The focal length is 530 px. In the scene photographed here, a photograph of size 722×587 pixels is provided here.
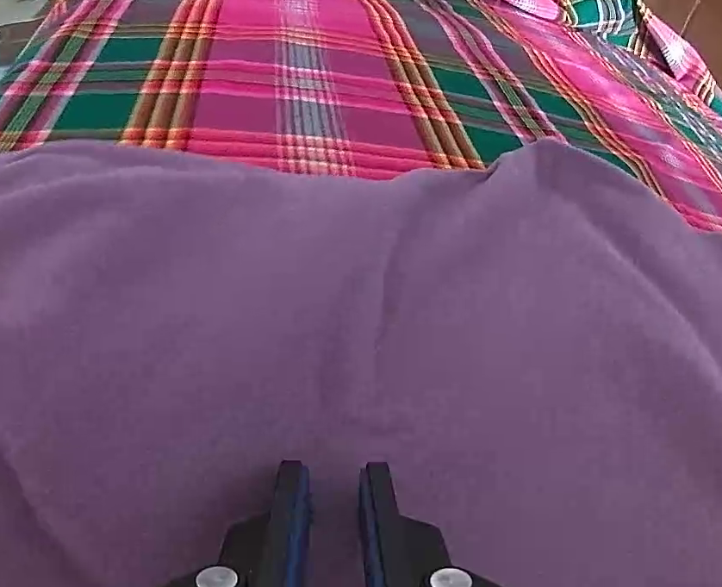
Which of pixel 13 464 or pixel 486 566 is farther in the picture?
pixel 486 566

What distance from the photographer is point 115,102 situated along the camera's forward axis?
231 millimetres

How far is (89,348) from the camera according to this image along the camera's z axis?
108mm

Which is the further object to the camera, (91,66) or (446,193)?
(91,66)

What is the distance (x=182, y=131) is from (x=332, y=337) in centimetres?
13.9

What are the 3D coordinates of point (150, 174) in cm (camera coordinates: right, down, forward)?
(-5.8, -3.4, 13.8)

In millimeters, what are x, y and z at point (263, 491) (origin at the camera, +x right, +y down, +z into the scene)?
(-22, 44, 112)

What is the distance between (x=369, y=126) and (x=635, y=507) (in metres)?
0.208

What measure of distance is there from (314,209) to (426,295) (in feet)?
0.145

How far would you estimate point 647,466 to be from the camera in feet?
0.476

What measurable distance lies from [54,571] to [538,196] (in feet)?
0.722

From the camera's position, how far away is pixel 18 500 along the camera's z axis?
86 millimetres

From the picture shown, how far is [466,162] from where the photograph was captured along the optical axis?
25.8cm

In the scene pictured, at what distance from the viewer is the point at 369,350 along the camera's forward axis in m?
0.147

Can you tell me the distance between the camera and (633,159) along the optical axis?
321 mm

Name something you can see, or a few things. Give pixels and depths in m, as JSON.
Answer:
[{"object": "plaid sheet", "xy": [326, 80], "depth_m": 0.288}]

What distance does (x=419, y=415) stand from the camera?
141mm

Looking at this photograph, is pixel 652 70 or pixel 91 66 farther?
pixel 652 70
